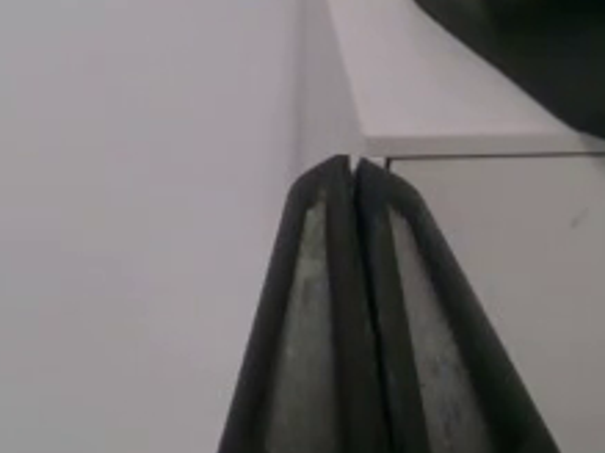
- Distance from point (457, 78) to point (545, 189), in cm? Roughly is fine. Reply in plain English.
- It's about 5 centimeters.
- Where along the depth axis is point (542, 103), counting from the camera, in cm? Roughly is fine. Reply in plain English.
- Around 31 centimeters.
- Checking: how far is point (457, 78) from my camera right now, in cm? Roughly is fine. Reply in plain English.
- Close to 33 centimeters.
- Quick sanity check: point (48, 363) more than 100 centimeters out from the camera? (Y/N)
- N
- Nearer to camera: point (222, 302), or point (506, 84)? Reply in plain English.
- Should be point (506, 84).
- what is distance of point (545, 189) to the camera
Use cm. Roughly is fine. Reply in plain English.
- It's roughly 31 centimeters from the lens.
